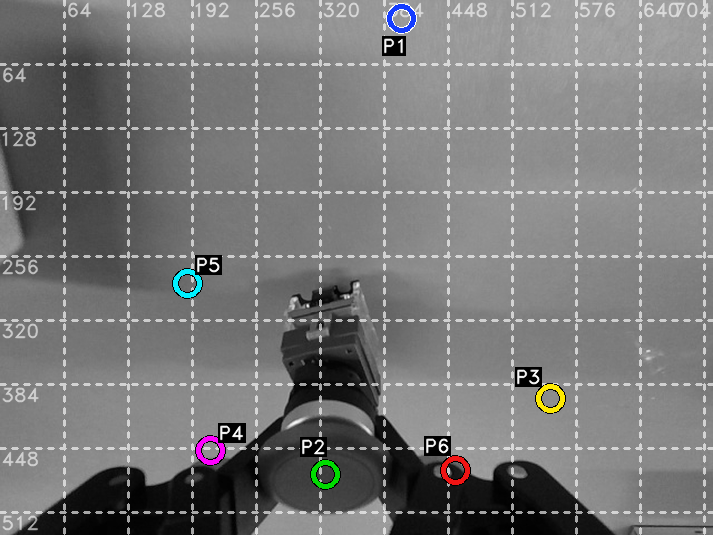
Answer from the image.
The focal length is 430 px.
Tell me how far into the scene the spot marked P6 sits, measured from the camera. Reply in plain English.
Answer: Maybe 4.4 inches.
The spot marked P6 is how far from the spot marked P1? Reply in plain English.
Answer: 5.8 inches or so.
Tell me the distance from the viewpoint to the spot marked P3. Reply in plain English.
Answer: Approximately 8.9 inches.
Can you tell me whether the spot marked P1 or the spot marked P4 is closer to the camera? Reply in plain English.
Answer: The spot marked P1 sits closer.
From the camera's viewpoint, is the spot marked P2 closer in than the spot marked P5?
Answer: Yes.
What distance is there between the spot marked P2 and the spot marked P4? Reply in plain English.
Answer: roughly 6.0 inches
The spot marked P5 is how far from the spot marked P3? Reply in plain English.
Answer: Best guess: 7.5 inches.
